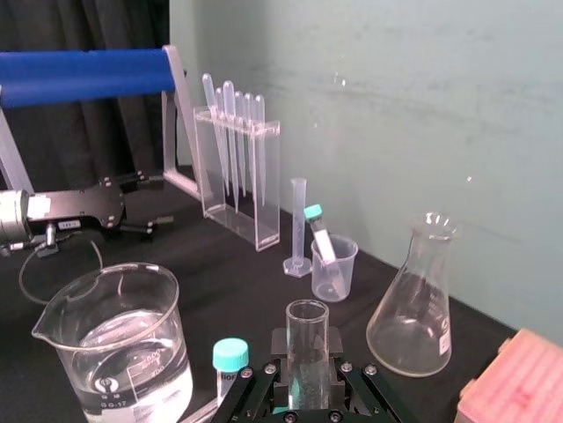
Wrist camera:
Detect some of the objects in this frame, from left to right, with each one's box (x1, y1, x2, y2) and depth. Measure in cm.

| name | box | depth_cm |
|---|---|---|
| glass beaker | [32, 263, 193, 423] | 29.0 |
| clear test tube rack | [194, 107, 280, 252] | 53.4 |
| plastic pipette | [202, 73, 229, 192] | 52.5 |
| plastic pipette | [216, 87, 230, 196] | 52.7 |
| plastic pipette | [223, 81, 239, 213] | 50.4 |
| plastic pipette | [235, 91, 246, 197] | 48.7 |
| plastic pipette | [244, 93, 256, 202] | 48.1 |
| plastic pipette | [255, 94, 266, 206] | 46.2 |
| plastic pipette | [283, 178, 312, 278] | 49.2 |
| glass beaker | [286, 300, 330, 410] | 12.5 |
| plastic pipette | [303, 204, 346, 297] | 41.9 |
| small plastic beaker | [311, 234, 358, 302] | 42.1 |
| glass beaker | [366, 212, 457, 377] | 32.5 |

